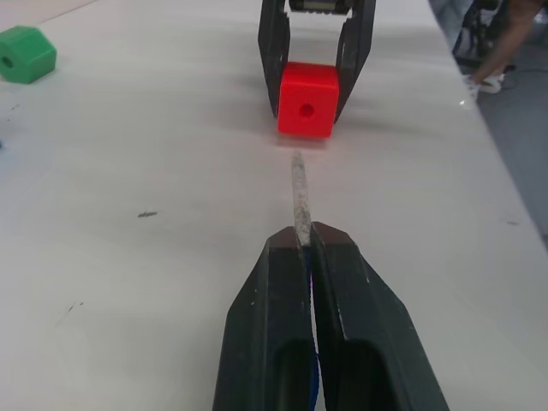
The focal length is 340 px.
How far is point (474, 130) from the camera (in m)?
0.202
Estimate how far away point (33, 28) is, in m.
0.221
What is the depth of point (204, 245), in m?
0.135
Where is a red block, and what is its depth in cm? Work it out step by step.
Pixel: (307, 98)
Endpoints: (279, 97), (336, 103)
Apparent size = √((336 − 279)² + (103 − 97)²) = 57 px
Real size ≈ 2.8 cm
Depth = focal length × real size ÷ apparent size = 340 × 2.8 ÷ 57 = 16.7 cm
